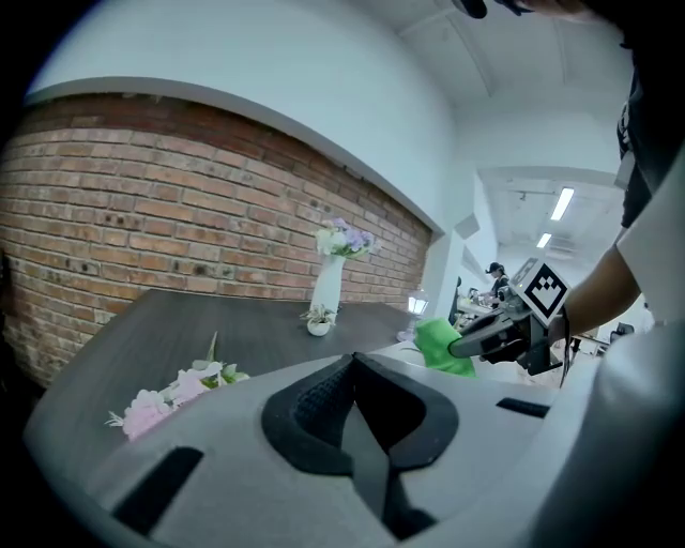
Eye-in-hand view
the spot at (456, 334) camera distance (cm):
22
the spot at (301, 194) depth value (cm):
63
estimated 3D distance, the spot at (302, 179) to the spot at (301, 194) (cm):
7
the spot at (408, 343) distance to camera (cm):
40
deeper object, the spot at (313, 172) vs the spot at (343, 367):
spot at (313, 172)
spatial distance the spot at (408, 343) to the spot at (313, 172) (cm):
74
